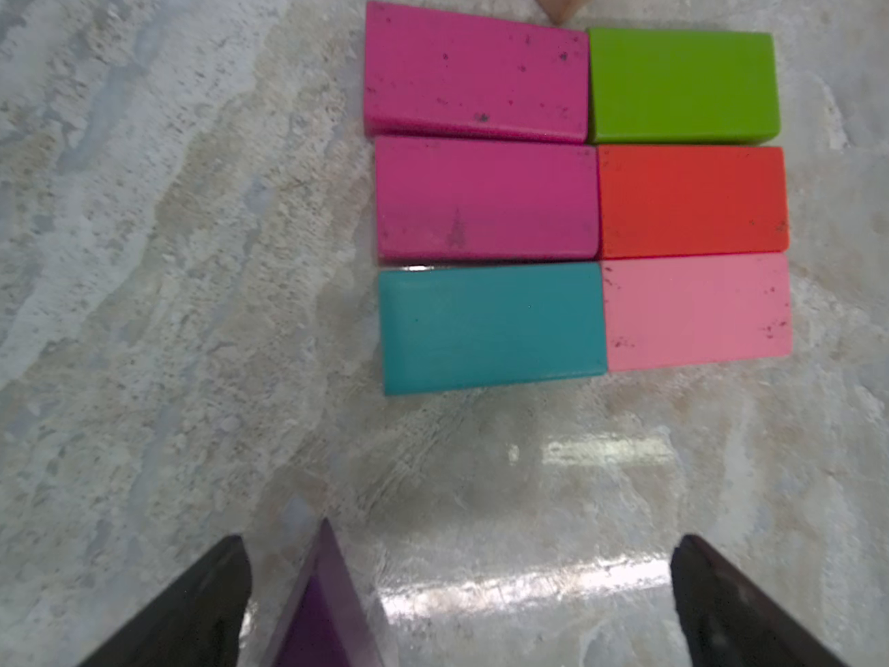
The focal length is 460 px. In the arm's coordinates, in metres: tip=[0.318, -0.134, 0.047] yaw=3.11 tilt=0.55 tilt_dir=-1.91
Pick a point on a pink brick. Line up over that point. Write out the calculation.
Pink brick: at (467, 76)
Spot straight below the gripper: (441, 491)
Error right in the image ≈ 0.004 m
Error up in the image ≈ 0.104 m
Image right, in the arm's axes = (cos(yaw), sin(yaw)) = (cos(3.11), sin(3.11)) = (-1.000, 0.032)
Image up, in the arm's axes = (-sin(yaw), cos(yaw)) = (-0.032, -1.000)
Move = error right × image right + error up × image up = 0.004 × (-1.000, 0.032) + 0.104 × (-0.032, -1.000) = (-0.007, -0.104) m
Goal = tip + move = (0.318, -0.134) + (-0.007, -0.104) = (0.311, -0.238) m
Distance to move = √((-0.007)² + (-0.104)²) = 0.104 m
Lined up already (within 0.02 m)? 0.104 ≥ 0.02, so no
